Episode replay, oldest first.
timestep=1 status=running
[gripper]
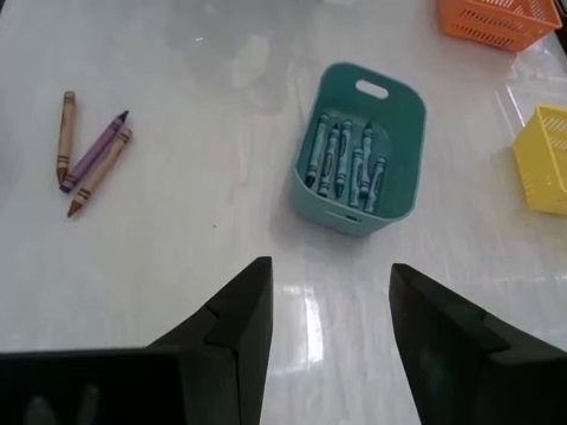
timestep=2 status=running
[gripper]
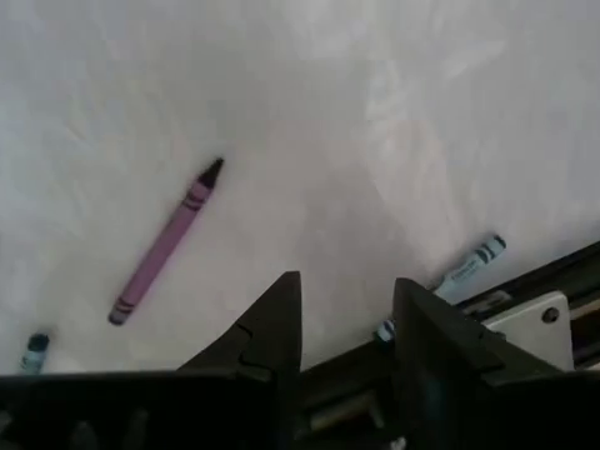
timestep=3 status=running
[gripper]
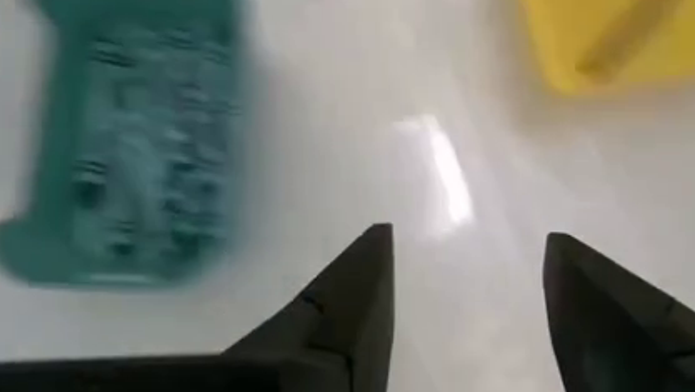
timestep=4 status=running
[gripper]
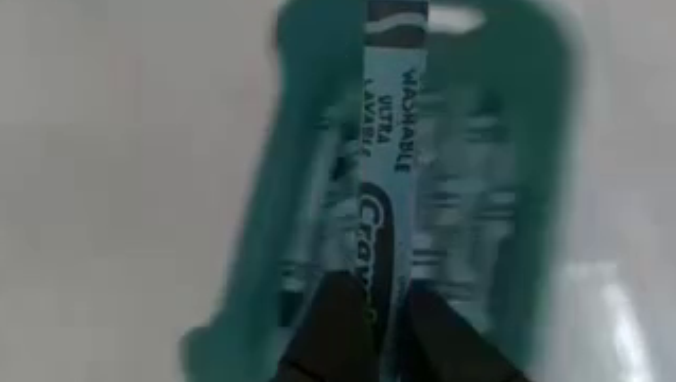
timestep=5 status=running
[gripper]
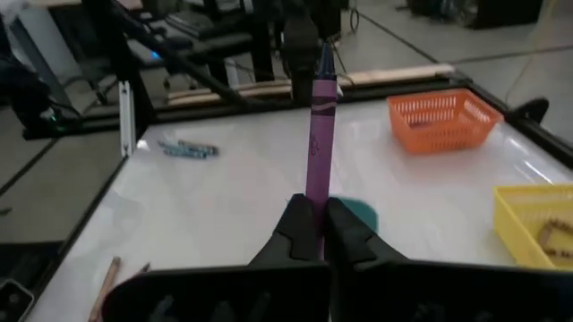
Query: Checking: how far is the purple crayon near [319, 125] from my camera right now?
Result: 102 millimetres
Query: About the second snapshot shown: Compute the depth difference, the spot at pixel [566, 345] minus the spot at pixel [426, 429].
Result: 123 millimetres
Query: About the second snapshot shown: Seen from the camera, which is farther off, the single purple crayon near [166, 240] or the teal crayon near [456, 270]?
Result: the teal crayon
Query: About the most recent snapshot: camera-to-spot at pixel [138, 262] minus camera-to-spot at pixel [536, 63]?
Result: -2546 millimetres
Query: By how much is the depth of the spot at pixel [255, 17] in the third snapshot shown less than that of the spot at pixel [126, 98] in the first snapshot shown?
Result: 56 millimetres
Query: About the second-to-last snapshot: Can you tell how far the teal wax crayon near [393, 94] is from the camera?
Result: 102 millimetres
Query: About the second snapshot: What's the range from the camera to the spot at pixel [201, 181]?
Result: 166 millimetres
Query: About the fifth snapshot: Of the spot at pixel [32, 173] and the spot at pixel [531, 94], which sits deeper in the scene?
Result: the spot at pixel [531, 94]
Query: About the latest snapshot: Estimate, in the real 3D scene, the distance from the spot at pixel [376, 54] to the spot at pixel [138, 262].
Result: 3773 millimetres
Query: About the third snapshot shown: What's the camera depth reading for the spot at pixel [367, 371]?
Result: 75 millimetres
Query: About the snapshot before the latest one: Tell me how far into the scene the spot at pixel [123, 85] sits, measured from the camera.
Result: 323 millimetres
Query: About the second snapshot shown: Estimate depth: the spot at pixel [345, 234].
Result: 193 millimetres
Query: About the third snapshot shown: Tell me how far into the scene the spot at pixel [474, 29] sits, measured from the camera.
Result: 307 millimetres
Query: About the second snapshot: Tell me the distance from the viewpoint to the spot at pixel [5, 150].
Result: 153 millimetres
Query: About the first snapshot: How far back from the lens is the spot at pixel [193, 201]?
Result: 336 millimetres
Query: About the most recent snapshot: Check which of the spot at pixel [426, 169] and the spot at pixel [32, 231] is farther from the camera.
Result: the spot at pixel [32, 231]
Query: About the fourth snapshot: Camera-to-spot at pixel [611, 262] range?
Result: 258 millimetres
